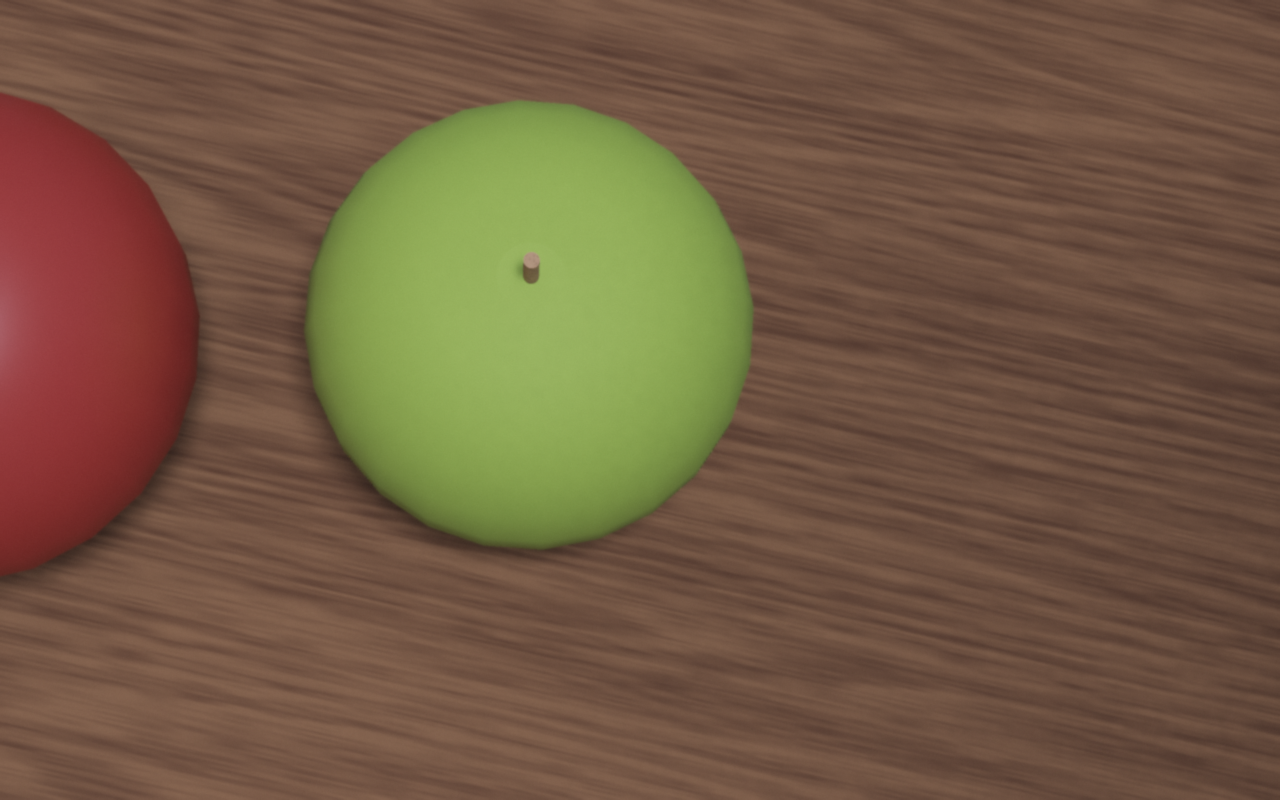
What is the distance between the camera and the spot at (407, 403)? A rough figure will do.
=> Approximately 39 centimeters.
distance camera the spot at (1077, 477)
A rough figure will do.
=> Approximately 45 centimeters.
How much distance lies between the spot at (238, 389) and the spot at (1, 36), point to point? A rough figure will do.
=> Approximately 8 centimeters.
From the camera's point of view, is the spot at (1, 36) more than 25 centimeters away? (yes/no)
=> Yes.
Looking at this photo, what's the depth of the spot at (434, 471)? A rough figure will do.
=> Approximately 39 centimeters.
